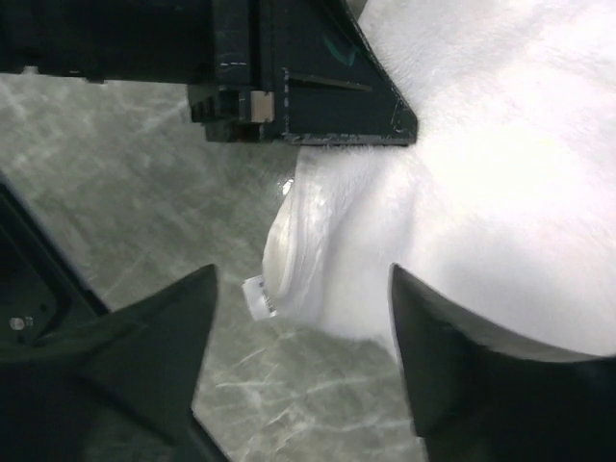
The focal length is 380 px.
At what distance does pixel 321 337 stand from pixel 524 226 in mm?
125

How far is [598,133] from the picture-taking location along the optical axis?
165 mm

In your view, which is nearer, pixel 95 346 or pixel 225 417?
pixel 95 346

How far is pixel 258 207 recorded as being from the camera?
23.1 centimetres

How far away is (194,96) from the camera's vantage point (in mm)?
157

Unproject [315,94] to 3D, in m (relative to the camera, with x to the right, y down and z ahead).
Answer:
(0.000, -0.053, 0.151)

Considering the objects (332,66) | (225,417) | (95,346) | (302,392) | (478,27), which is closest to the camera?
(95,346)

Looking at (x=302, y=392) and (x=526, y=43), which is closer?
(x=526, y=43)

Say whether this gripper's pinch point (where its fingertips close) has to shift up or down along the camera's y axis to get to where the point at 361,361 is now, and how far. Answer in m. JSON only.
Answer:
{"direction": "down", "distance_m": 0.059}

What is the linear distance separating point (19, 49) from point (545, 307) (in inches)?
8.70

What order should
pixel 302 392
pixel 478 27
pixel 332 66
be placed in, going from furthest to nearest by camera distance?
pixel 302 392 > pixel 478 27 > pixel 332 66

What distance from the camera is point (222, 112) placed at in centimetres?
11.9

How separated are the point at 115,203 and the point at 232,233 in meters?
0.096

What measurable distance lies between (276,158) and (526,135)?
0.131 m

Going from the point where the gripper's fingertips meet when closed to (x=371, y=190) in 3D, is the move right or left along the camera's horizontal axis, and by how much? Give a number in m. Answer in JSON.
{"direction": "right", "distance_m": 0.034}

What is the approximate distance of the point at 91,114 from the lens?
26.6 centimetres

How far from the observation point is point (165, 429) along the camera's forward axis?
99 millimetres

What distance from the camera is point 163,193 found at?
0.830 feet

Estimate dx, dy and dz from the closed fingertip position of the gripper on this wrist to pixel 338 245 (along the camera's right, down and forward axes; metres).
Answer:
(0.018, -0.009, 0.054)

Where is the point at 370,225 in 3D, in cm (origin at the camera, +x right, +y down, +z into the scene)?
(2.9, -0.2, 19.8)

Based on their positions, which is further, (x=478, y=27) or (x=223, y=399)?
(x=223, y=399)

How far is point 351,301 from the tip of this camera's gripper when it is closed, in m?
0.068

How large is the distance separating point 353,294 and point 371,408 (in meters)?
0.072

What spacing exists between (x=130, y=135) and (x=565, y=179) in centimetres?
25.9

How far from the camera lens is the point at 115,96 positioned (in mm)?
258

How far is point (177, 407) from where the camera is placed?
10.9cm

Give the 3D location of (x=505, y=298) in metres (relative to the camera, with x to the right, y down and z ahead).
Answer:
(0.091, 0.034, 0.181)
